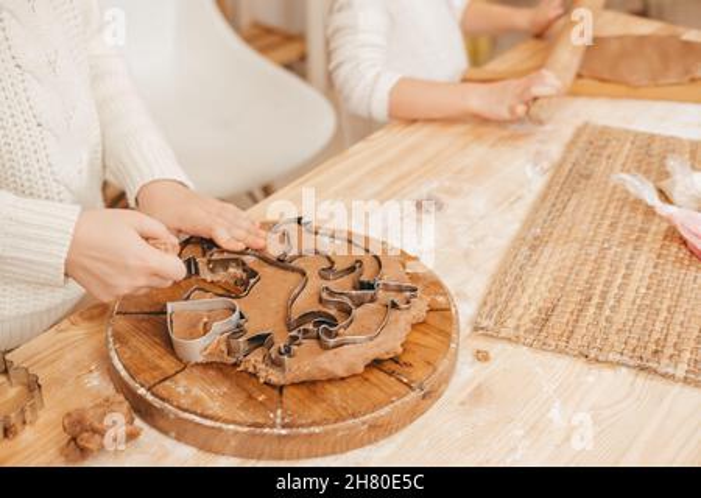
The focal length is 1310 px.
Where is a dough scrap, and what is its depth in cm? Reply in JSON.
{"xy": [95, 427], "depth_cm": 113.8}
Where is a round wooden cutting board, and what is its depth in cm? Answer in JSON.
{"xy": [267, 406], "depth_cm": 114.1}
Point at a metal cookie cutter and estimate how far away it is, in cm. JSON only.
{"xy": [212, 335], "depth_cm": 117.7}
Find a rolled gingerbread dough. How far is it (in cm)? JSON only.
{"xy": [309, 299], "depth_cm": 124.7}
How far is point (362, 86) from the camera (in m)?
1.839
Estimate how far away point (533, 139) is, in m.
1.699
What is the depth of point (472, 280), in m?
1.376
